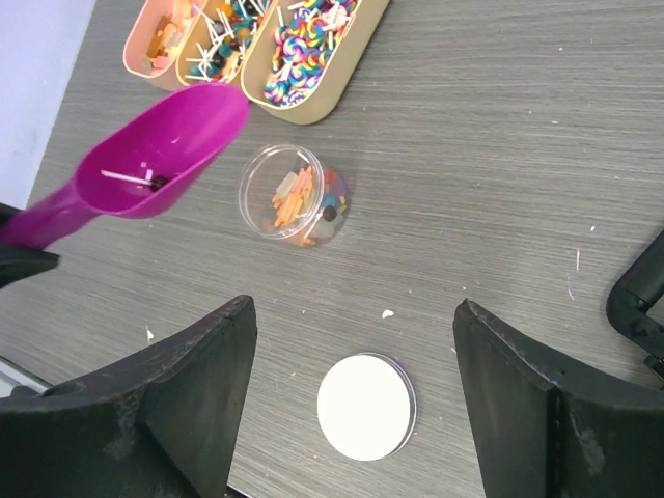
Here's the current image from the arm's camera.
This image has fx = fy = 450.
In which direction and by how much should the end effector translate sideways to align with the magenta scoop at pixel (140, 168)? Left by 14.6 centimeters.
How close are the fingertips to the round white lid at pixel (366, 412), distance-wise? 23.5 centimeters.
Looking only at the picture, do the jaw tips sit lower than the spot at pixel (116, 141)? Yes.
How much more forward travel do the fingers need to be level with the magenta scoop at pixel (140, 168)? 15.5 centimeters.
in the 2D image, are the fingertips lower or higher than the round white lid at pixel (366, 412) Higher.
